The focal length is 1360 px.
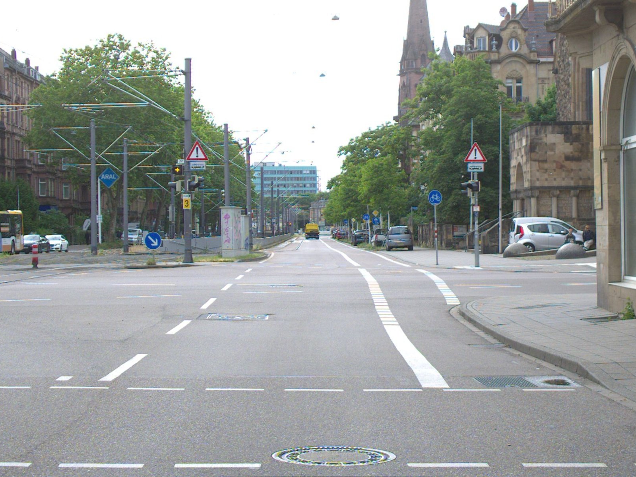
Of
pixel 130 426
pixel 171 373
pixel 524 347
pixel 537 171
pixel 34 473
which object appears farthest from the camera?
pixel 537 171

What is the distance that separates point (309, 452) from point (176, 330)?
35.4ft

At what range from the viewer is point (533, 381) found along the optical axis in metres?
13.2

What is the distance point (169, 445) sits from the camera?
9.20 metres

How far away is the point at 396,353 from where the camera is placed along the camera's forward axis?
1653 centimetres

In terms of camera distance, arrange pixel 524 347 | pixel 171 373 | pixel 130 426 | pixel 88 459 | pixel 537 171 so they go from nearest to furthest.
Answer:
pixel 88 459 < pixel 130 426 < pixel 171 373 < pixel 524 347 < pixel 537 171

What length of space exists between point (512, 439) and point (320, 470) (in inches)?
70.9

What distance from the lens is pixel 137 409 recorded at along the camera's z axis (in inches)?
430

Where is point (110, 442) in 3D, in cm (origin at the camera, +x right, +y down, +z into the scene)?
(-140, 137, 923)

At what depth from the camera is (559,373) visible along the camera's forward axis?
13990 millimetres

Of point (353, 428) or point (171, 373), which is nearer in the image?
point (353, 428)

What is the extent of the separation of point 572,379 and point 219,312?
11026 millimetres

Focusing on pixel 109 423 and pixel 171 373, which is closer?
pixel 109 423

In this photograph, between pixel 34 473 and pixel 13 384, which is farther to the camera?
pixel 13 384

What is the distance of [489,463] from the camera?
8482mm

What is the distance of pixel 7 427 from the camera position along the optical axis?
9831mm

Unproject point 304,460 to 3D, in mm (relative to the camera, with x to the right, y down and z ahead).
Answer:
(-85, 1390, 8608)

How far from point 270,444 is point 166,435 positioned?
851 millimetres

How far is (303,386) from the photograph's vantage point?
12699 mm

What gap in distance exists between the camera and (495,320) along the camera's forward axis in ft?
70.2

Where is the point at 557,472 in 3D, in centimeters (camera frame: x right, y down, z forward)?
(143, 139, 816)

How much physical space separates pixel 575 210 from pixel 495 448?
64.4 meters

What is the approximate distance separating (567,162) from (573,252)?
58.0 ft
